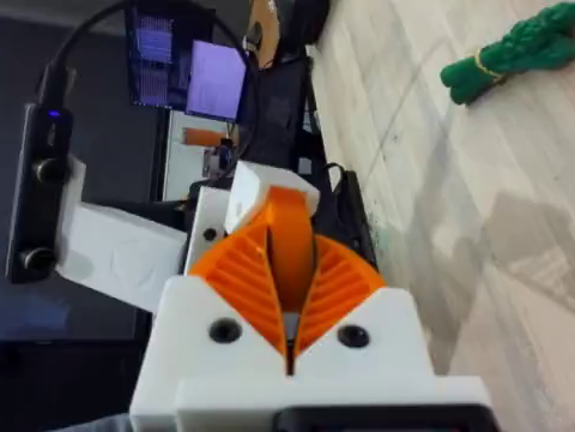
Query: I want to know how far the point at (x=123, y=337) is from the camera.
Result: 1941mm.
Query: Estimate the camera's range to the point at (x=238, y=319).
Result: 117mm.
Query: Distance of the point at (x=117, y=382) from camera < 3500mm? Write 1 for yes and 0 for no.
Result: 1
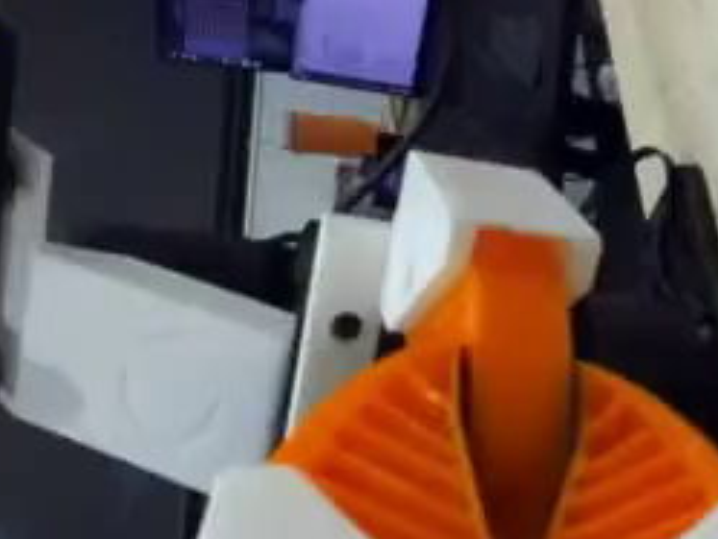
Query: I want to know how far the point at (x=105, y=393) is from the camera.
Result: 315mm.
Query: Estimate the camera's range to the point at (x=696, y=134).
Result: 506mm.
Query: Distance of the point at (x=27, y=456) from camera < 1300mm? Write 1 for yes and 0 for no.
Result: 0
